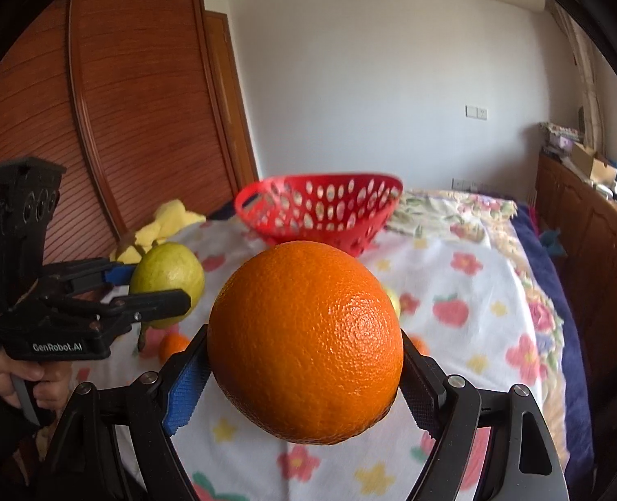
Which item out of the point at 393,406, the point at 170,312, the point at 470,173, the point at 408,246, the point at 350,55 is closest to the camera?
the point at 170,312

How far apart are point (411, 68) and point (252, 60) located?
132.2cm

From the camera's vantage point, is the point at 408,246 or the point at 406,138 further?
the point at 406,138

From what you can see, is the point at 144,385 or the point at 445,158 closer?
the point at 144,385

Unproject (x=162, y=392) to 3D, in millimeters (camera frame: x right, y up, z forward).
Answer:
(-47, -45, 61)

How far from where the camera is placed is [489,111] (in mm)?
1247

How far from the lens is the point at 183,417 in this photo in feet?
0.211

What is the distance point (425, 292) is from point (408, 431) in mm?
176

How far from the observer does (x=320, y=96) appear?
1.736 metres

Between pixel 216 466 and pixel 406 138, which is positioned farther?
pixel 406 138

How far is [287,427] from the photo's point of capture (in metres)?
0.065

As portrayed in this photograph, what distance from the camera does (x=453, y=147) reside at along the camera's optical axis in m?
1.550

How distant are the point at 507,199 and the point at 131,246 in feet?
7.311

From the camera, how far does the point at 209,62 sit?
92.4 centimetres

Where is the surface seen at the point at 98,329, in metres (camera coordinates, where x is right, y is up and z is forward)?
(-0.101, -0.037, 0.085)

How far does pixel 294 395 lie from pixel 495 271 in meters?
0.365

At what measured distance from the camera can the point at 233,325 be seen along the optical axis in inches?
2.92

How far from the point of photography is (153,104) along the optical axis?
2.453ft

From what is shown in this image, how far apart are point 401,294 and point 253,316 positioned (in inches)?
10.28

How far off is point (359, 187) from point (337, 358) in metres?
0.396

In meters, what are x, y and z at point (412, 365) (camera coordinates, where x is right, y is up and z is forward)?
(0.039, -0.042, 0.080)

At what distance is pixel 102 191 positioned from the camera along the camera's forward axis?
639 mm

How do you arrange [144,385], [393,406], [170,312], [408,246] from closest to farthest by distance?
1. [144,385]
2. [170,312]
3. [393,406]
4. [408,246]
